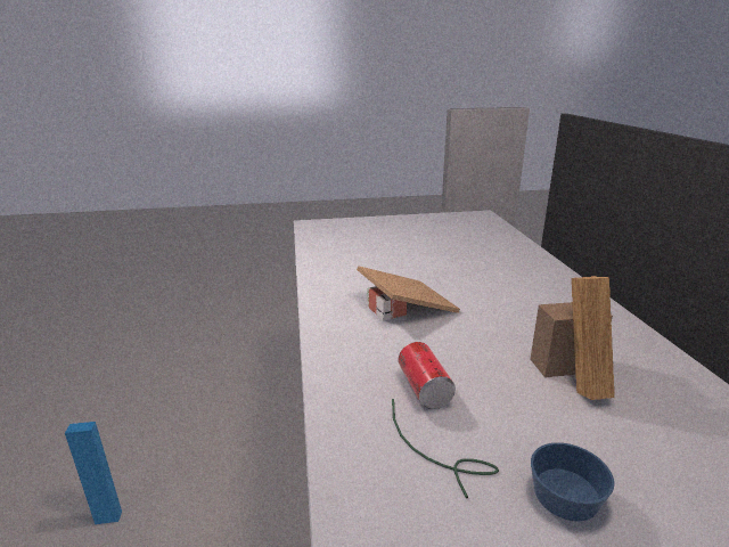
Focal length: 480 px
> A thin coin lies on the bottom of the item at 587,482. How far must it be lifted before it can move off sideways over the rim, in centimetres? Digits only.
3.8
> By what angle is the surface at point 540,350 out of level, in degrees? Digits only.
90
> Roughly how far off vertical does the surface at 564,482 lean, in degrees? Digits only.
90
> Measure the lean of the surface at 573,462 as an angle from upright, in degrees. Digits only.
14
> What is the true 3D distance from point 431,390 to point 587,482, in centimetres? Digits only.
25.9
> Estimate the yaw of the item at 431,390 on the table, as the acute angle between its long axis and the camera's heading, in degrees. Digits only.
14
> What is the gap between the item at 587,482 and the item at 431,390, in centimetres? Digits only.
17.1
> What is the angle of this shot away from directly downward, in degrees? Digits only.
66
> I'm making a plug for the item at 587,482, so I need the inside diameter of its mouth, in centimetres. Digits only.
9.8
